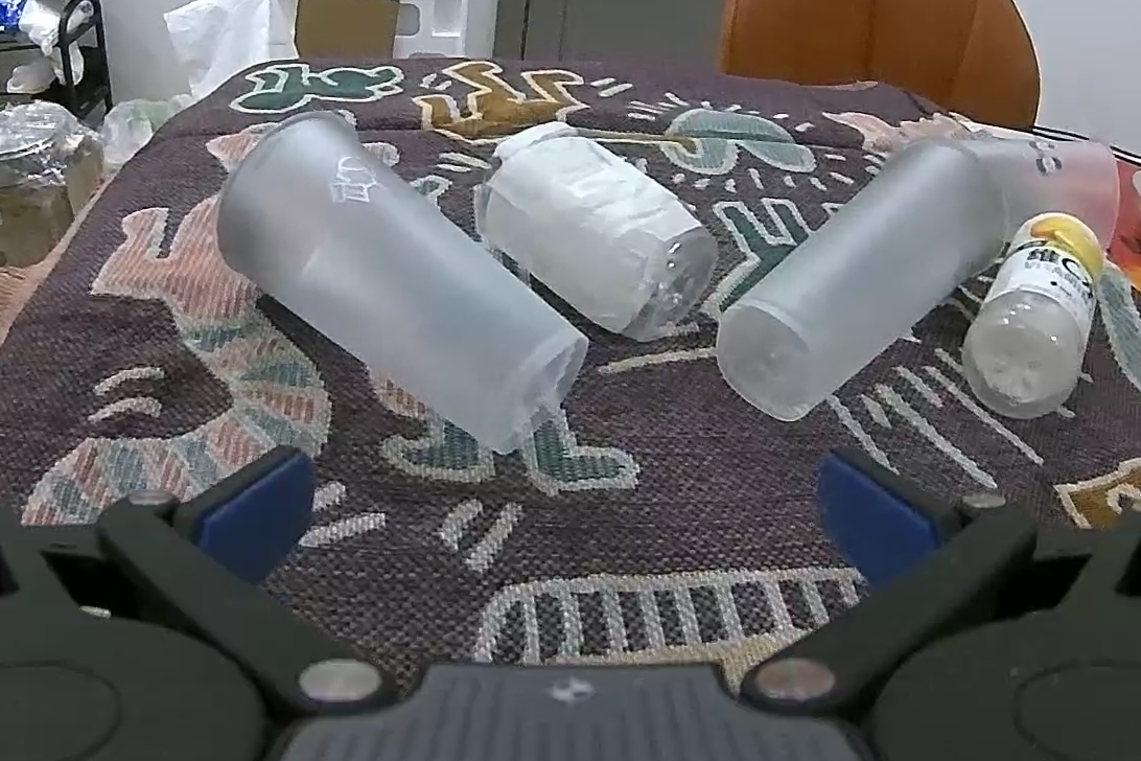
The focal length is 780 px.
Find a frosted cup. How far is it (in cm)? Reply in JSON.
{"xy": [391, 292], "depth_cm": 28.3}
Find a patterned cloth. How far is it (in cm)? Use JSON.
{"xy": [659, 509], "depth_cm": 27.7}
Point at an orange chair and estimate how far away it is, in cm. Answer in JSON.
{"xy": [882, 9], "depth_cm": 90.7}
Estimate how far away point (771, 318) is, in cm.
30.2
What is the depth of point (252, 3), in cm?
150.6
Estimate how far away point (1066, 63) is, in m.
1.099
